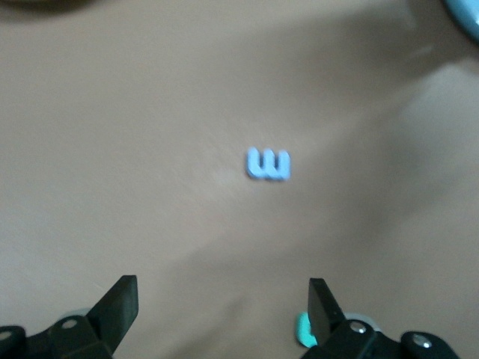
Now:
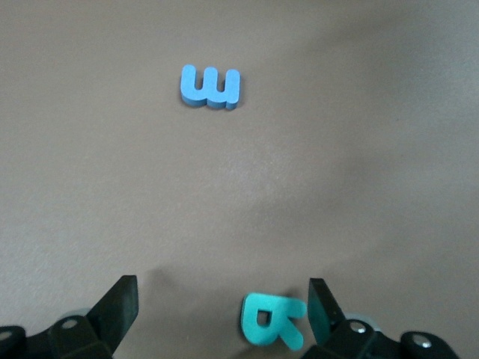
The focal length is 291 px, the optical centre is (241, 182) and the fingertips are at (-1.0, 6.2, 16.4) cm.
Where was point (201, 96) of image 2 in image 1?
[263, 174]
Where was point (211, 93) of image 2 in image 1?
[271, 172]
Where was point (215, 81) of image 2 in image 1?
[274, 163]
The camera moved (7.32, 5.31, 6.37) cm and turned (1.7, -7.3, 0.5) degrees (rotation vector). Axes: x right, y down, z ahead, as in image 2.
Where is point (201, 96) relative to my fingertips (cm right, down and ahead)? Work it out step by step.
Same point in image 1: (263, 174)
Lens distortion: small
Without the rotation = (263, 174) rotated by (-1.7, 7.3, -0.5) degrees = (301, 182)
Disparity in x = 301 - 201 = 100 px
Pixels from centre = 301 - 241 = 60 px
Depth = (focal length * move right - pixels from centre * move ahead) / disparity = (291 * 7.32 - 60 * 6.37) / 100 = (2130.12 - 382.2) / 100 = 1747.92 / 100 = 17.5 cm
Right of the camera = (x - centre x) * depth / focal length = (201 - 241) * 17.5 / 291 = -2.4 cm
Down from the camera = (y - centre y) * depth / focal length = (96 - 182) * 17.5 / 291 = -5.2 cm
From the fingertips = (right, down, depth) - fingertips = (-2.4, -5.2, 17.5) - (-1.0, 6.2, 16.4) = (-1.4, -11.4, 1.1) cm
Is that point where the fingertips would close? no
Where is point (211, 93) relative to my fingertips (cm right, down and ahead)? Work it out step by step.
Same point in image 1: (271, 172)
Lens distortion: small
Without the rotation = (271, 172) rotated by (-1.7, 7.3, -0.5) degrees = (309, 180)
Disparity in x = 309 - 211 = 98 px
Pixels from centre = 309 - 241 = 68 px
Depth = (focal length * move right - pixels from centre * move ahead) / disparity = (291 * 7.32 - 68 * 6.37) / 98 = (2130.12 - 433.16) / 98 = 1696.96 / 98 = 17.3 cm
Right of the camera = (x - centre x) * depth / focal length = (211 - 241) * 17.3 / 291 = -1.8 cm
Down from the camera = (y - centre y) * depth / focal length = (93 - 182) * 17.3 / 291 = -5.3 cm
From the fingertips = (right, down, depth) - fingertips = (-1.8, -5.3, 17.3) - (-1.0, 6.2, 16.4) = (-0.8, -11.5, 0.9) cm
Is that point where the fingertips would close? no
